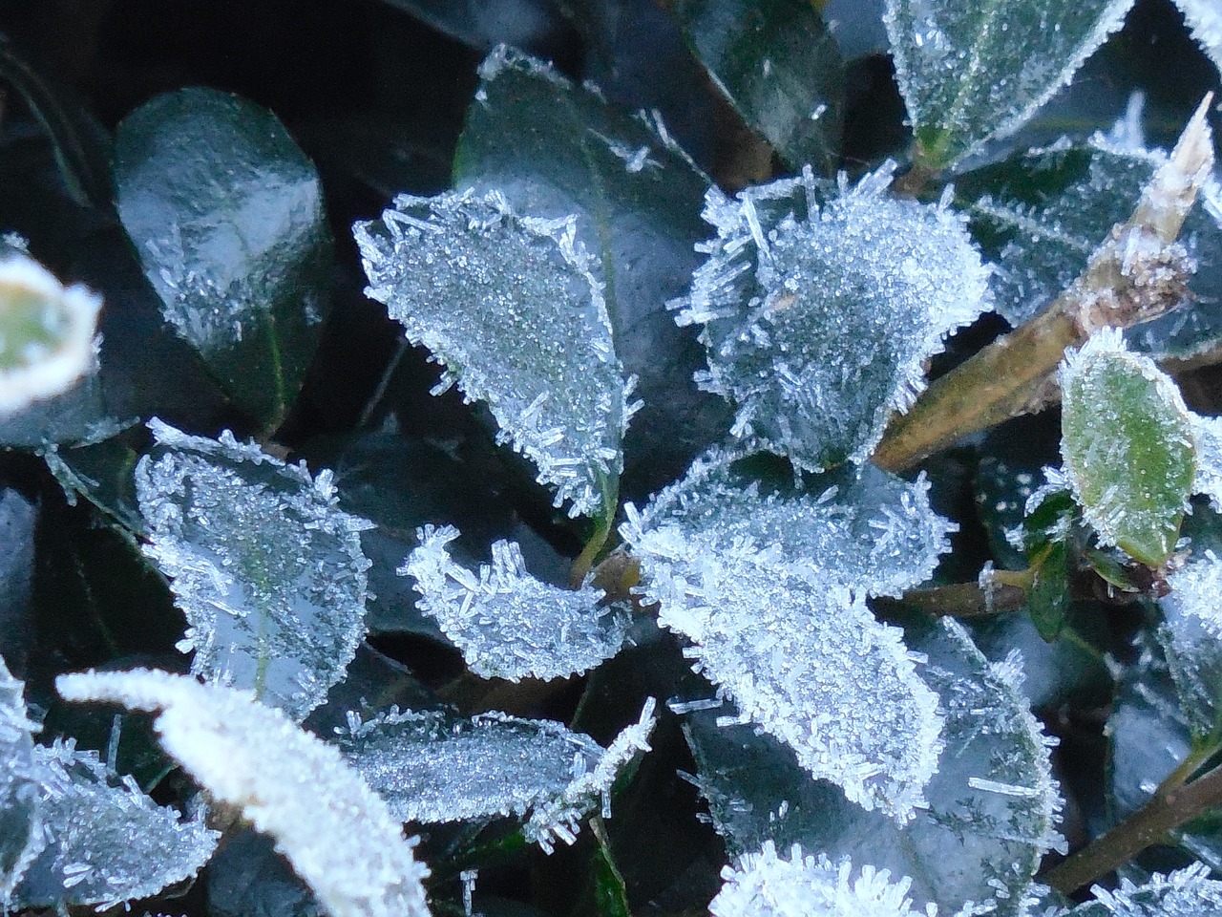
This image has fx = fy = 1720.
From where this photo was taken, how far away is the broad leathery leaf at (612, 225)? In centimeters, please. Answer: Somewhere near 10.9 centimeters.
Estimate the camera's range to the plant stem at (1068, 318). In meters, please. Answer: Looks like 0.101 meters.
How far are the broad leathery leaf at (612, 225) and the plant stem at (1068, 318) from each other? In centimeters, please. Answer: Just about 2.9 centimeters.
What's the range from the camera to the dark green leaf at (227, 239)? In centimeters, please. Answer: Roughly 10.9 centimeters.
